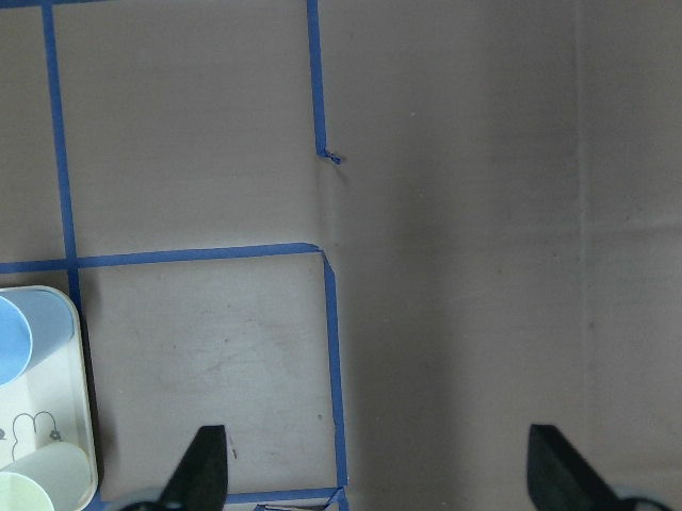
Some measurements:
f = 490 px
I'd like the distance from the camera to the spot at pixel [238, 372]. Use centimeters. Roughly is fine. Close to 47 centimeters.
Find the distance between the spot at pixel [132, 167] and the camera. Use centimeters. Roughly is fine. It's roughly 45 centimeters from the lens.
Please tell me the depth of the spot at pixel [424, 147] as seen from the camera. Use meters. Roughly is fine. I'd estimate 0.45 meters.
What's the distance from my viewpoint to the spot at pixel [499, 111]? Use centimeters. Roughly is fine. Depth: 45 centimeters.
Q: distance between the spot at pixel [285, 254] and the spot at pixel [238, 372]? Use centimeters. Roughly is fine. I'd say 12 centimeters.
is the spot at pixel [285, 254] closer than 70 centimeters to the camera Yes.
